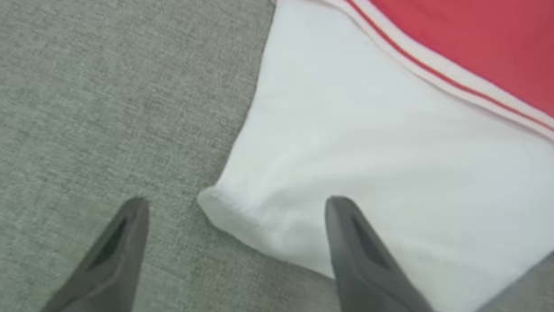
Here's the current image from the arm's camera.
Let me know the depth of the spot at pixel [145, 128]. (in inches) 5.2 inches.
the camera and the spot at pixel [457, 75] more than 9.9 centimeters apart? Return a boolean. True
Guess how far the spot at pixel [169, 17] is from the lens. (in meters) Its depth is about 0.157 meters.
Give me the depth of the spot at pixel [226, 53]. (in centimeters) The spot at pixel [226, 53] sits about 15.7 centimeters away.
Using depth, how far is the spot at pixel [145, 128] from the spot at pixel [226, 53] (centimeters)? Straight line: 4.3 centimeters.
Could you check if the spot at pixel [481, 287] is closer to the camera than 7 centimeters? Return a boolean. False
